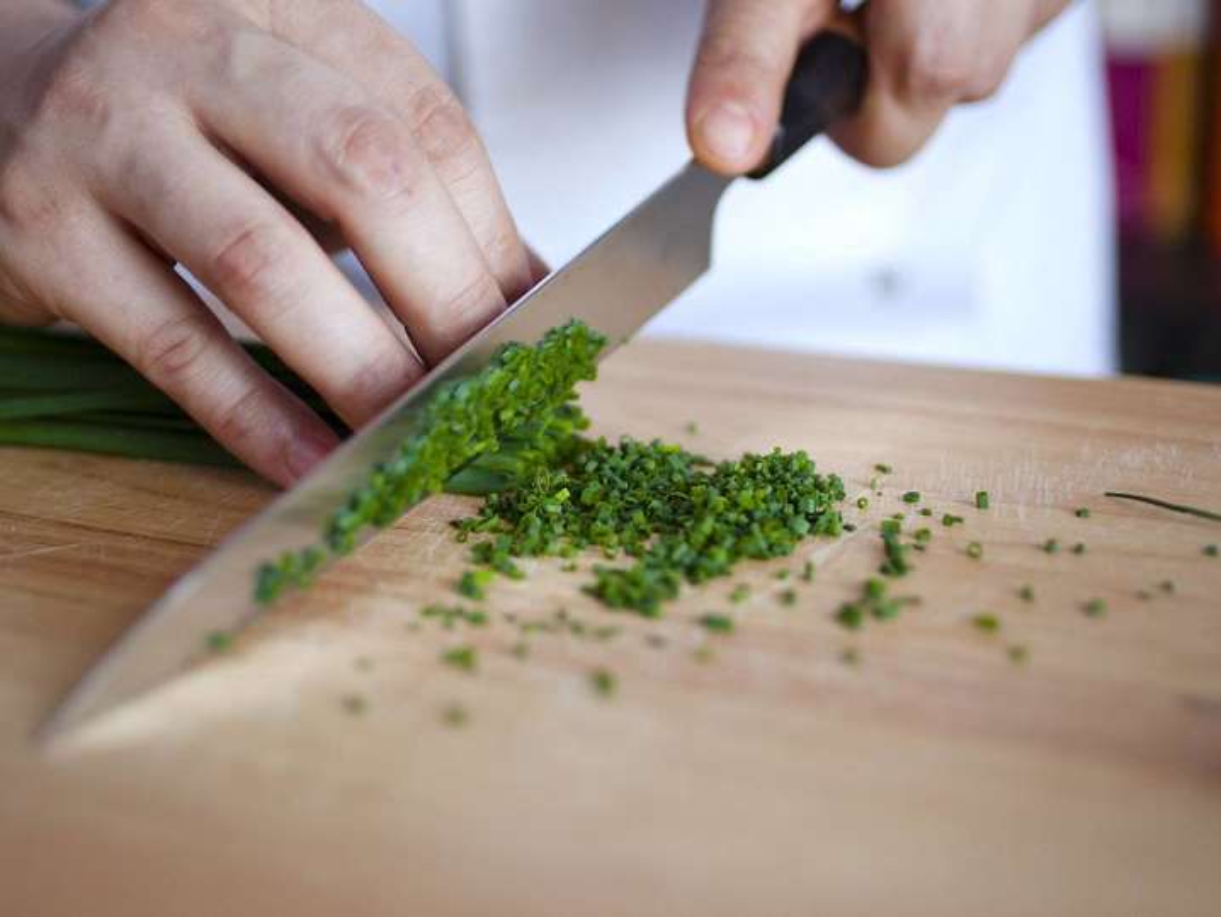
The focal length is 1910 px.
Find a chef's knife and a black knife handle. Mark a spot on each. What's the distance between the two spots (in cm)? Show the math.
Chef's knife: pixel (560, 298), depth ≈ 37.7 cm
Black knife handle: pixel (818, 94), depth ≈ 43.9 cm
Gap in the image plane ≈ 7.8 cm
Depth gap = 43.9 − 37.7 = 6.2 cm
Distance = √(gap in the image plane² + depth gap²) = √(7.8² + 6.2²) = 10.0 cm
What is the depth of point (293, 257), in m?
0.35
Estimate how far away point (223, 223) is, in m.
0.35
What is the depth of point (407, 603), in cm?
33.4
